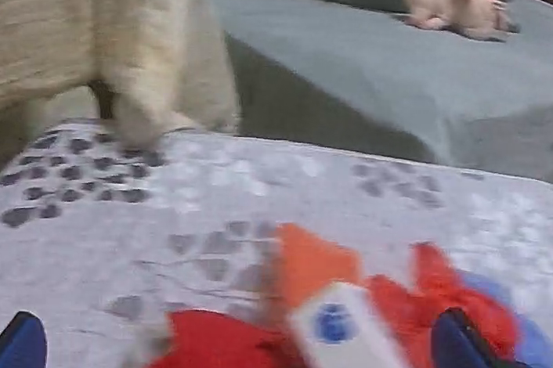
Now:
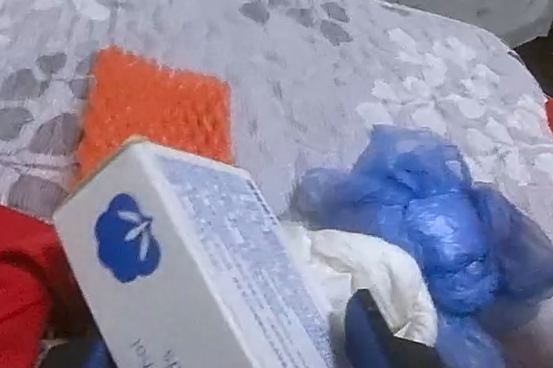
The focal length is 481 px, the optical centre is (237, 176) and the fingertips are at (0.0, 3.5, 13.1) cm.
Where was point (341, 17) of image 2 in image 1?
[433, 187]
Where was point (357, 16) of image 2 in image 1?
[445, 185]
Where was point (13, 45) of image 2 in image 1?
[205, 212]
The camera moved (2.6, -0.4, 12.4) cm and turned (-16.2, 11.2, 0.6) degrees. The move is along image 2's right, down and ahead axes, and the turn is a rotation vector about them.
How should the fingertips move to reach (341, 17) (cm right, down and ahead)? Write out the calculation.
Match in image 1: (433, 187)
Lens distortion: too large to triangulate
Depth by eye ~ 32.0 cm
Right of the camera ~ 7.3 cm
Down from the camera ~ -11.2 cm
Offset = (right, down, depth) - fingertips = (7.3, -11.2, 32.0) - (0.0, 3.5, 13.1) = (7.3, -14.7, 18.9) cm
Between the fingers? no
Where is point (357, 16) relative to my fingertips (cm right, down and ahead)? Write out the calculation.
Match in image 1: (445, 185)
Lens distortion: too large to triangulate
Depth by eye ~ 32.6 cm
Right of the camera ~ 8.7 cm
Down from the camera ~ -11.6 cm
Offset = (right, down, depth) - fingertips = (8.7, -11.6, 32.6) - (0.0, 3.5, 13.1) = (8.7, -15.1, 19.5) cm
Between the fingers? no
